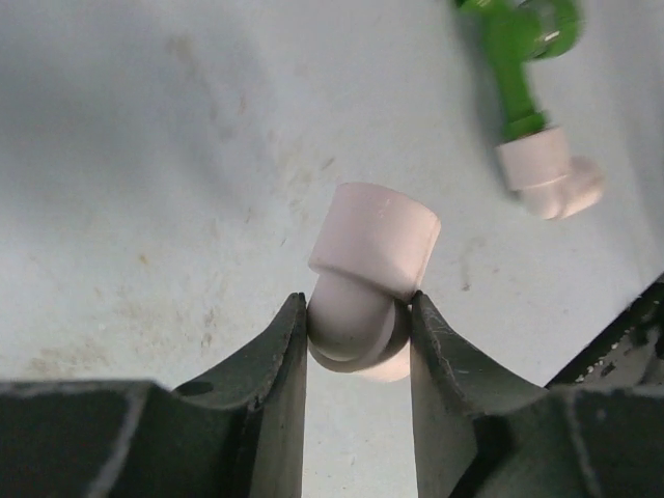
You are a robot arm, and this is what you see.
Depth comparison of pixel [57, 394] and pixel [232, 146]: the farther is pixel [232, 146].
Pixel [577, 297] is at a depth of 31 cm.
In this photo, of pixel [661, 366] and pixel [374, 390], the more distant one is pixel [661, 366].
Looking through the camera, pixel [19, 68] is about 18 cm away.
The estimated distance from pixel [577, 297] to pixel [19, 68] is 34 cm.
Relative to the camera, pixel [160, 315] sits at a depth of 20 cm.
